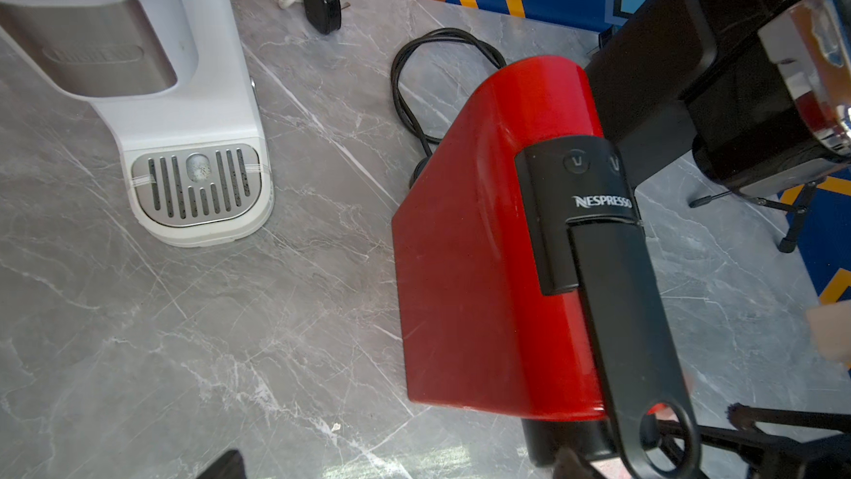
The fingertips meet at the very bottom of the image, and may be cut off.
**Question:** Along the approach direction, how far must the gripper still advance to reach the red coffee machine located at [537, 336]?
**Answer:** The red coffee machine located at [537, 336] is 61 mm ahead.

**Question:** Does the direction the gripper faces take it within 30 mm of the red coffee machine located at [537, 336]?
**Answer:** No

